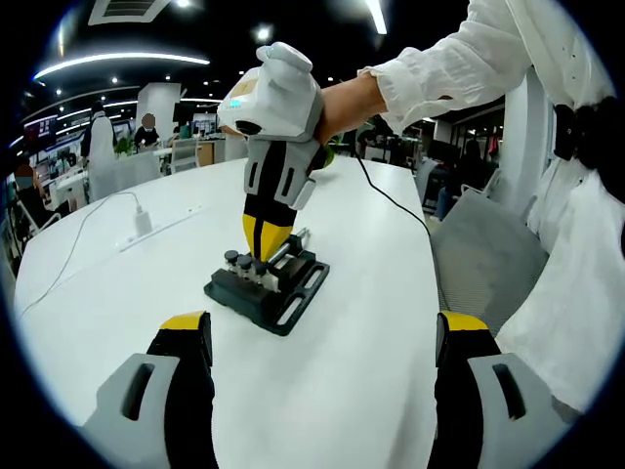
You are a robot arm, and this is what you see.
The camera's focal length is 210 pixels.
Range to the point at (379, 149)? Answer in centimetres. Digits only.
426.7
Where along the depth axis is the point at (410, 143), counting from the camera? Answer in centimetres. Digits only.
412.4
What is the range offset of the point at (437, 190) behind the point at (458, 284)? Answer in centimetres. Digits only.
232.9
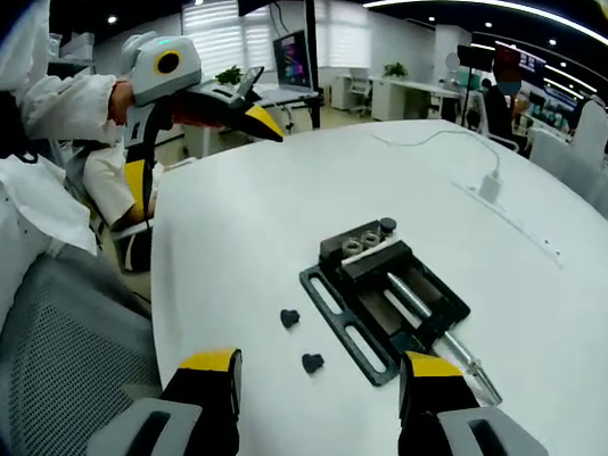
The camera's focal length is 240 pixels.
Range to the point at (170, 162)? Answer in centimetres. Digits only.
276.3
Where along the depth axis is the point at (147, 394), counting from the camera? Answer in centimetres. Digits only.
16.4
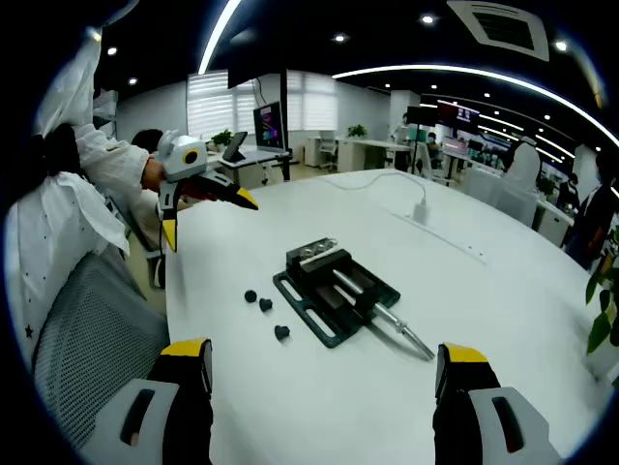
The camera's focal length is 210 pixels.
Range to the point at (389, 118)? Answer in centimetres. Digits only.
551.8
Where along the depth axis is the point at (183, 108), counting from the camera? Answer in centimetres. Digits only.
268.1
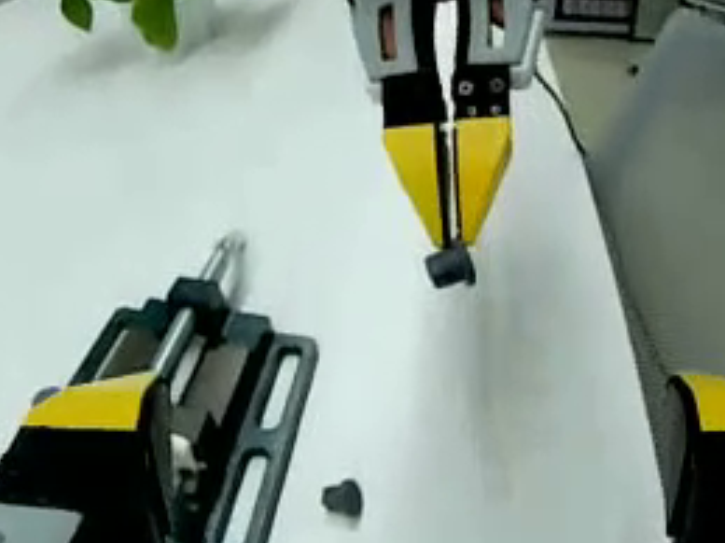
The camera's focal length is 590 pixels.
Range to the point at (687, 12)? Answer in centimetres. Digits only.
39.6
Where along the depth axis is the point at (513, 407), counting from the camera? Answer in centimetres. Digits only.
31.3
